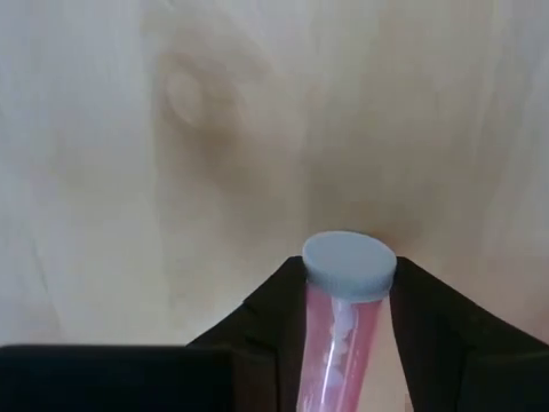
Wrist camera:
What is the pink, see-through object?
A capped plastic tube
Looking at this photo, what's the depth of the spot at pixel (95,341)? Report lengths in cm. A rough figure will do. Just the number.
15
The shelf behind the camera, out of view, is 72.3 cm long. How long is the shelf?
72.3 cm
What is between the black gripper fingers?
A tube with a pale cap is between the black gripper fingers.
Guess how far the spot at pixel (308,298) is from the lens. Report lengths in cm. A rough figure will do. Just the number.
10
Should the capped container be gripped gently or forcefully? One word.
Gently
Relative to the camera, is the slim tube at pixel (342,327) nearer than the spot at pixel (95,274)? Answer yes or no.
Yes
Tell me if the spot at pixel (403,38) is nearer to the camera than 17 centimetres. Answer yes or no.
Yes
